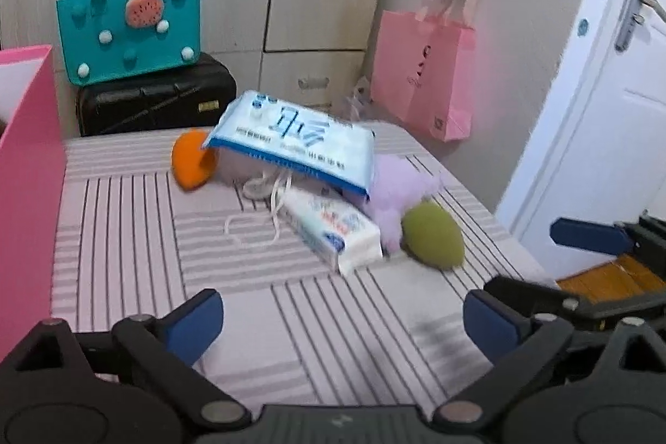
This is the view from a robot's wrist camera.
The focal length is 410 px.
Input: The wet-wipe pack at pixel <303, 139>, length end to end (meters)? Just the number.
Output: 0.120
